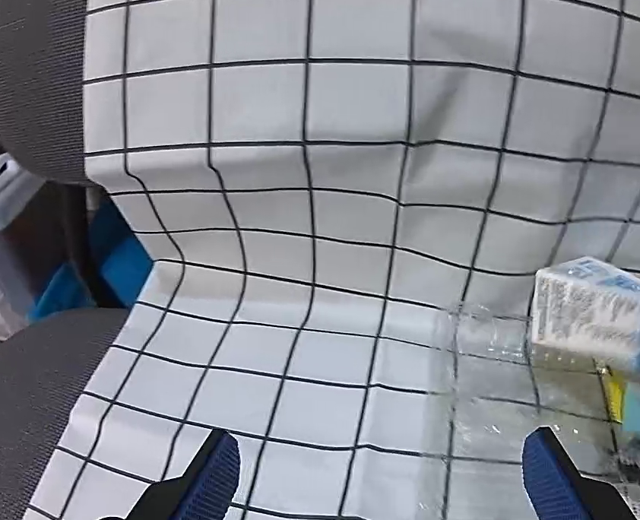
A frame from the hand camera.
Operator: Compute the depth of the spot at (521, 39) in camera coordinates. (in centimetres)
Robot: 17.7 centimetres, roughly.
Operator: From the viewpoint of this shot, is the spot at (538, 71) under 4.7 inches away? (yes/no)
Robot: no
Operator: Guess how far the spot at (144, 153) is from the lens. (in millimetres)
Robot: 228 millimetres.
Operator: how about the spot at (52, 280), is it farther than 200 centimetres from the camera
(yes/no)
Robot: no
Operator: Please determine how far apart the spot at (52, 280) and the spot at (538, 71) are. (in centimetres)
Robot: Close to 83.2 centimetres.
